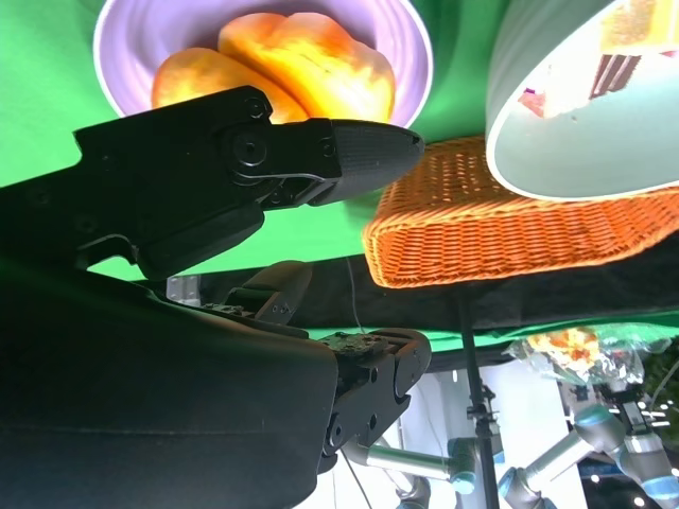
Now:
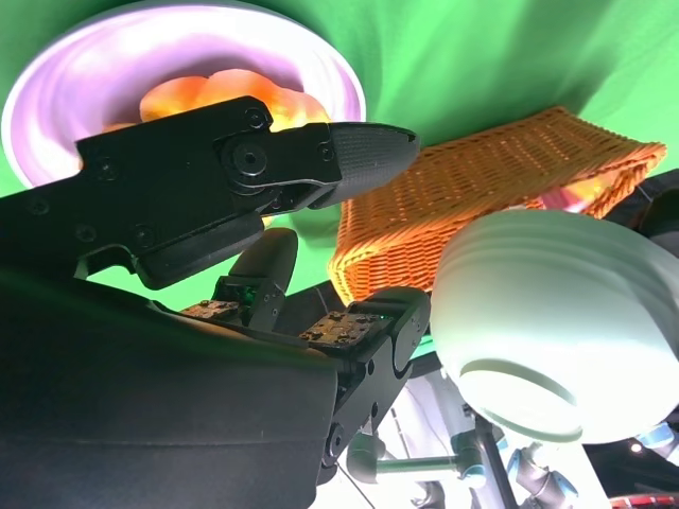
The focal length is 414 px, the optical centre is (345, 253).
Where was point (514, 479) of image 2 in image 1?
[503, 496]
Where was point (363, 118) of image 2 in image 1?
[427, 87]
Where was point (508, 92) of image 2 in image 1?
hidden
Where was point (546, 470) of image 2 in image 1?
[538, 495]
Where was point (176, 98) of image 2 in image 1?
[254, 31]
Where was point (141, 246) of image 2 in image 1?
on the gripper
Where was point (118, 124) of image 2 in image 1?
[195, 50]
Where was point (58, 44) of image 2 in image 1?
out of view
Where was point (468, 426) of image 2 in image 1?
[468, 429]
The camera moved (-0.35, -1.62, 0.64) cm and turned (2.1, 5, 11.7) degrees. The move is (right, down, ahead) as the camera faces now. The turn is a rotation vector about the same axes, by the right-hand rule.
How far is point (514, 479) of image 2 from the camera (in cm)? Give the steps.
Match in image 1: (503, 496)
Lens distortion: small
Without the rotation = (503, 496) rotated by (-2.1, -5, -11.7) degrees = (512, 475)
Disparity in y = 475 − 479 = -4 px, too small to triangulate
Depth ≈ 150.1 cm
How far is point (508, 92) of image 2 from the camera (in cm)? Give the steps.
Match in image 1: hidden, so can't triangulate
Depth ≈ 32.8 cm
